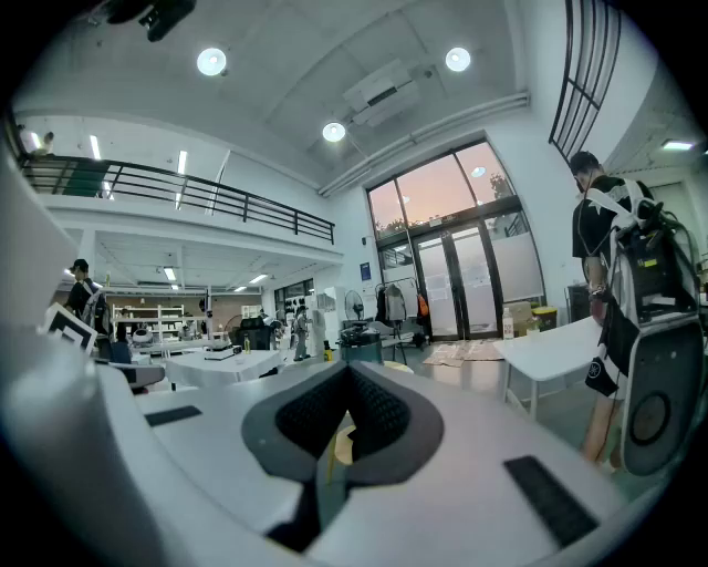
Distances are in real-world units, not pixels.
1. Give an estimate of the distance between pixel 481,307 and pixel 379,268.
approximately 2.58 meters
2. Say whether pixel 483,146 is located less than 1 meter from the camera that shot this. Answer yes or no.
no
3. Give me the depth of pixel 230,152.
approximately 2.85 meters
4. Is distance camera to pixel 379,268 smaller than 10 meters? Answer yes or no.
yes
